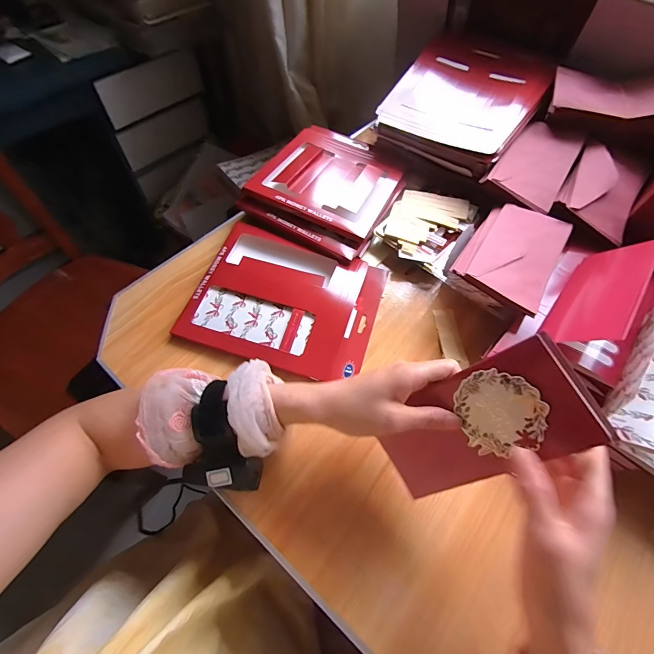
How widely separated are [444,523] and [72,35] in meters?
1.193

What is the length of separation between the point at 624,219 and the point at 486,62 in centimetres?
35.5

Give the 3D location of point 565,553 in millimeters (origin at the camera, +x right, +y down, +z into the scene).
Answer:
(155, 147, 230)

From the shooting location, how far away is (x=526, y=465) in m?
0.255

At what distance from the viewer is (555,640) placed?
0.233 meters

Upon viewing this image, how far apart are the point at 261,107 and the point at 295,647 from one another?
133.6 cm

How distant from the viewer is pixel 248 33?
1.000 m

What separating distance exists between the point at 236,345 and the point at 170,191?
38.89 inches

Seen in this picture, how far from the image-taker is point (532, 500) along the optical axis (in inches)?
9.71

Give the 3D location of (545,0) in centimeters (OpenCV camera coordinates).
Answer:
(34.2, -51.1, 54.1)

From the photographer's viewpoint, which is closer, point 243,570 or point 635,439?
point 635,439

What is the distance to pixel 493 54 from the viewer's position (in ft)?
2.012

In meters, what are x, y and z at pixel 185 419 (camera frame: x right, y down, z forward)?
(-0.129, 0.085, 0.326)

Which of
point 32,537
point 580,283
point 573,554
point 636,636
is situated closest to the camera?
point 573,554

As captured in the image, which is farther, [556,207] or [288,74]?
[288,74]

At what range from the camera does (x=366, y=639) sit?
31.3 centimetres

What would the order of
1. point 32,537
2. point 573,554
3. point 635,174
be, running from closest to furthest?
point 573,554 → point 635,174 → point 32,537

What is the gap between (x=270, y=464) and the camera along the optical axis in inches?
14.80

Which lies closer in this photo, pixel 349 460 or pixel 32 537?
pixel 349 460

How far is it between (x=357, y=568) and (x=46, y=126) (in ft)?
3.737

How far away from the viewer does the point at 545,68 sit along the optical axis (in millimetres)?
569

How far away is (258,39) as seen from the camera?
39.71 inches

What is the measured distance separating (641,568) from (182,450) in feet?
1.504
